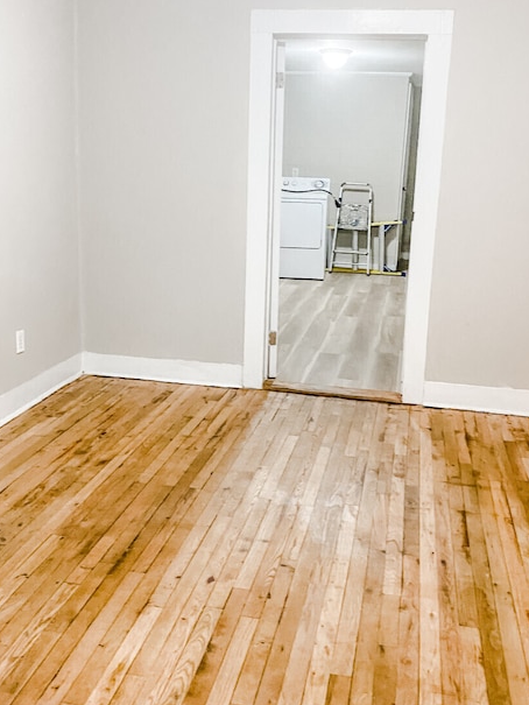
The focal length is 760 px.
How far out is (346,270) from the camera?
9.05 m

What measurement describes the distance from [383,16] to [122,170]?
169 cm

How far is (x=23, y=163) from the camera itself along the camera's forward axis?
388 cm

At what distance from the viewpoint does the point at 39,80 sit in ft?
13.0

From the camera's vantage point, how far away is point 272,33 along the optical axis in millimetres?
4049

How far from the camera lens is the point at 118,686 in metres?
2.08

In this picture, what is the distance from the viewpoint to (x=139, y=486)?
3270mm

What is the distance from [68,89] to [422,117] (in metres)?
1.98

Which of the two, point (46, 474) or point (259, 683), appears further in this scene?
point (46, 474)

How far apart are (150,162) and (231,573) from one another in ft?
8.52

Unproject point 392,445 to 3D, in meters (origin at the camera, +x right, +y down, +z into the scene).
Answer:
(0.64, 0.46, 3.79)

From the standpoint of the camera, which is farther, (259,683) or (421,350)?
(421,350)

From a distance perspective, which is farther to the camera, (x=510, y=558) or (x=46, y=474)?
(x=46, y=474)

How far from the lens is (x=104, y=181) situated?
4.47 meters

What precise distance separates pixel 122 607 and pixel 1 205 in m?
2.16

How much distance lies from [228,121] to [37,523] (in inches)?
95.5

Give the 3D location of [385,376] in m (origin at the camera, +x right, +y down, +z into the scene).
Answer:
(0.78, 0.16, 4.88)

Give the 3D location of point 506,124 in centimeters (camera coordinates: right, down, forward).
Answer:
(127, -120, 391)

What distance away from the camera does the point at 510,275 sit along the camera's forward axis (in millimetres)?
4089

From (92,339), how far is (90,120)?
1.31 m

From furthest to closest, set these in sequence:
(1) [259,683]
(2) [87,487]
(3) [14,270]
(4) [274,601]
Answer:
(3) [14,270] > (2) [87,487] > (4) [274,601] > (1) [259,683]

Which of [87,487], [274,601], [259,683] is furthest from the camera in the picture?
[87,487]

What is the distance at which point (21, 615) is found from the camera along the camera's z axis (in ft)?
7.78
